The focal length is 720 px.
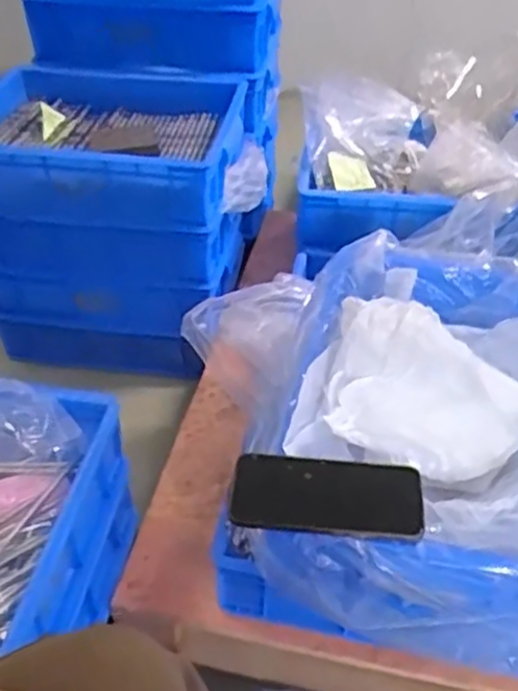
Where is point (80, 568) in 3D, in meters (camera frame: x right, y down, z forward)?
(-0.187, 0.234, 0.738)

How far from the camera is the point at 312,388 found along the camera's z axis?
704mm

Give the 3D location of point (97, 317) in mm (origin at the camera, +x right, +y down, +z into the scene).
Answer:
(-271, -46, 1209)

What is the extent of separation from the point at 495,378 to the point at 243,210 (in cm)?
56.0

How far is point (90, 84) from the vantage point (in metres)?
1.194

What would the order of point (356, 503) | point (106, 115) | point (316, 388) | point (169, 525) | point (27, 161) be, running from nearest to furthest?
1. point (356, 503)
2. point (316, 388)
3. point (169, 525)
4. point (27, 161)
5. point (106, 115)

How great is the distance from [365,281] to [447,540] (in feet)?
1.075

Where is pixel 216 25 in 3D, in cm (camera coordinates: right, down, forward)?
(-6.6, -49.1, 114.6)

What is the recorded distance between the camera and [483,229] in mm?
1041

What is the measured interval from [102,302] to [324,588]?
27.29 inches

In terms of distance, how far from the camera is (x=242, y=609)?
0.803 m

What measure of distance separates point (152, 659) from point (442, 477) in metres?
0.349

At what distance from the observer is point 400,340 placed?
70.6cm

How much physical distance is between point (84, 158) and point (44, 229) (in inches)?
6.35

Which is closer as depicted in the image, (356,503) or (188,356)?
(356,503)

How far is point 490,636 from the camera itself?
583 mm

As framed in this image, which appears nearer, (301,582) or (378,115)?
(301,582)

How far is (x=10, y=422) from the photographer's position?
77.3cm

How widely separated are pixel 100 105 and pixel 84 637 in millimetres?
948

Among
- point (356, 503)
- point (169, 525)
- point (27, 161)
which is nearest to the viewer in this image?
point (356, 503)

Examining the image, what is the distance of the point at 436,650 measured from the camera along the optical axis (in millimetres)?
601

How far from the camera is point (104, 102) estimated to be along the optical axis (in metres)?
1.183

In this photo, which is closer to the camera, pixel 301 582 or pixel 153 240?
pixel 301 582
